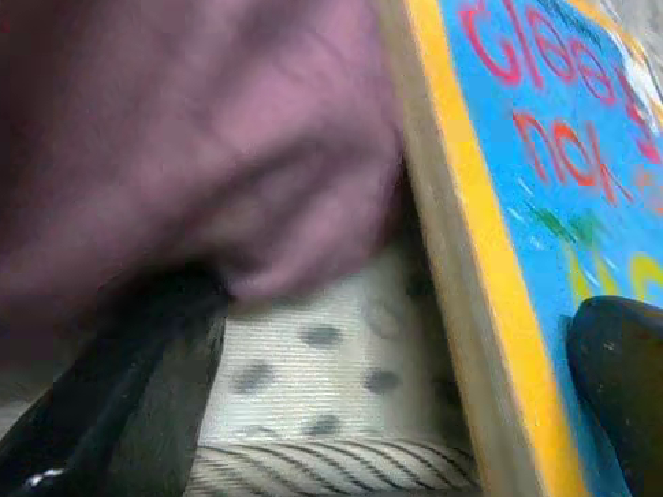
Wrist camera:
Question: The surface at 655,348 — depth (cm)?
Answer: Somewhere near 7.1 cm.

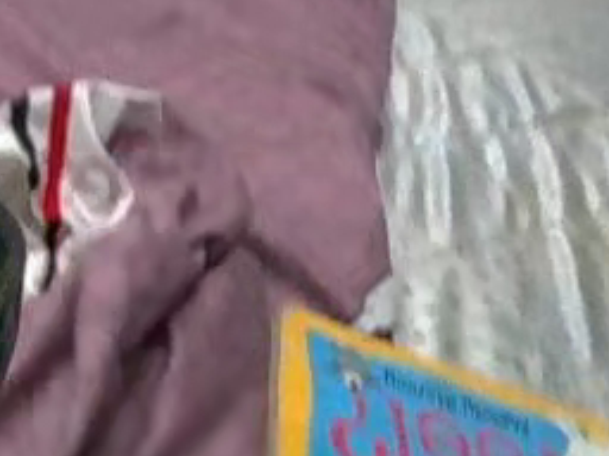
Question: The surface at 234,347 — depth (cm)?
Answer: Somewhere near 35.6 cm.

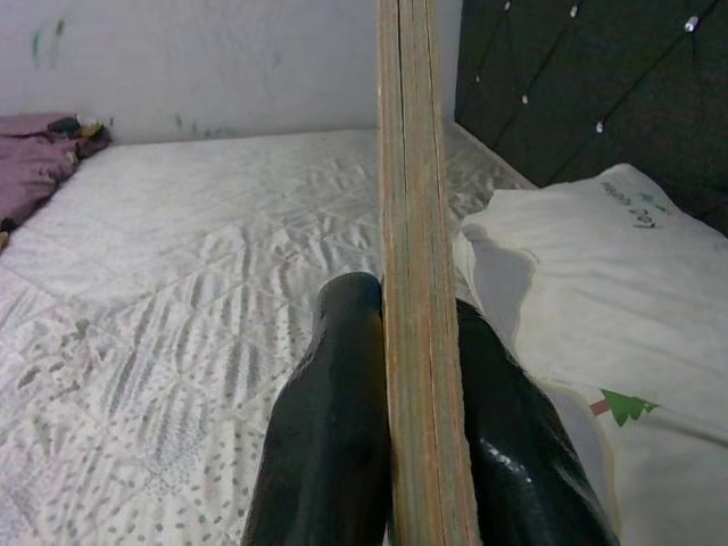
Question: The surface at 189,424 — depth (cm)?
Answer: Somewhere near 53.2 cm.

